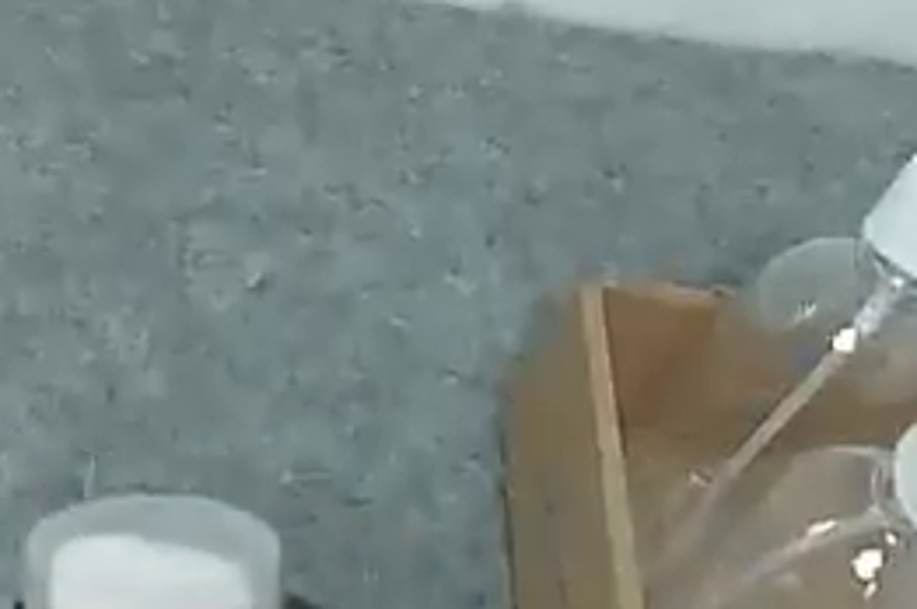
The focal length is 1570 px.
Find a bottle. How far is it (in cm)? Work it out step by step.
Pixel: (848, 313)
Opposite edges: (795, 245), (915, 387)
Size in pixels = sqrt((915 - 795)**2 + (387 - 245)**2) = 186 px
Real size ~ 4.2 cm
Depth = focal length * real size / size in pixels = 1570 * 4.2 / 186 = 35.5 cm
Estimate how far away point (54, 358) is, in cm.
40.2
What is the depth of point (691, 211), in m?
0.48
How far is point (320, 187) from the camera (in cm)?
45.5
